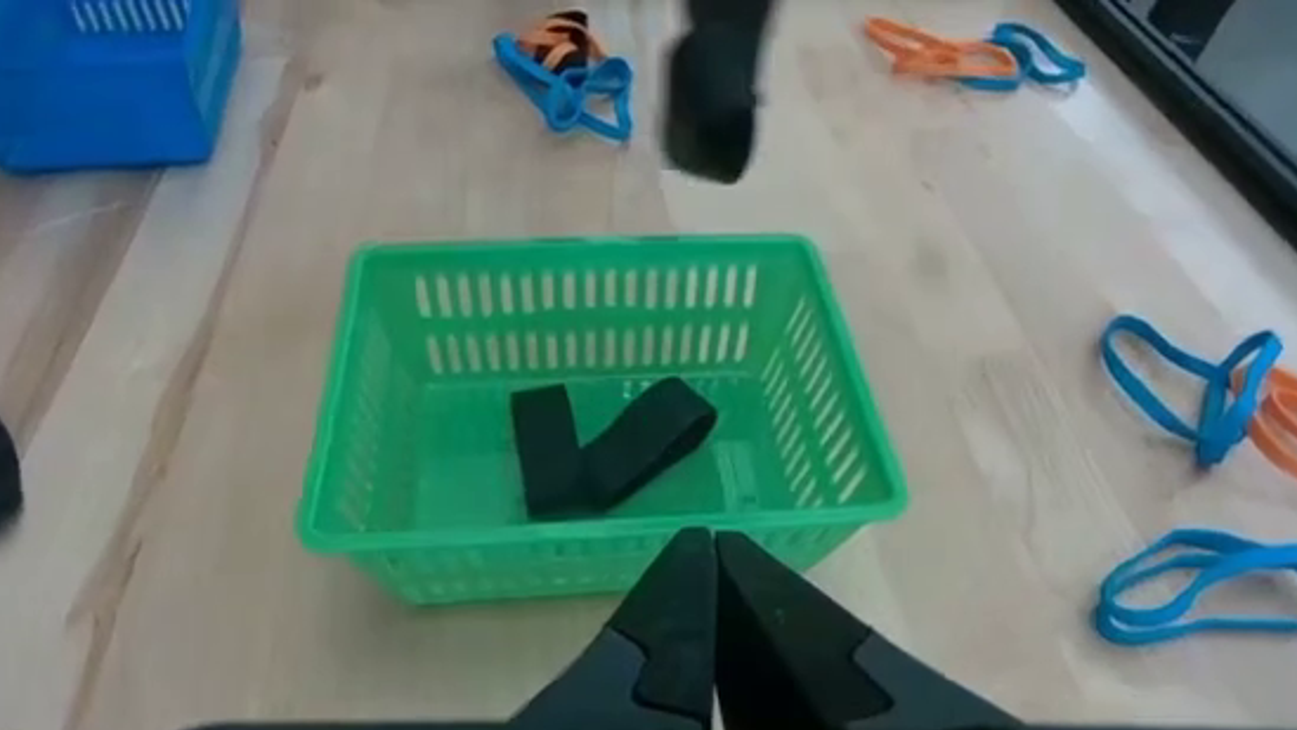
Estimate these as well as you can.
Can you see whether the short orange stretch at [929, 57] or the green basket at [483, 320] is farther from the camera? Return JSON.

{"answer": "short orange stretch"}

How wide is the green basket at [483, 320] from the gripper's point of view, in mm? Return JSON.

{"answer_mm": 149}

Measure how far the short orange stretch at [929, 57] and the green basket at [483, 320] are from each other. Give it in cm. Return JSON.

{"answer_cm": 34.6}

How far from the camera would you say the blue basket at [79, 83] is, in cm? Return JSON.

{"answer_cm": 31.3}

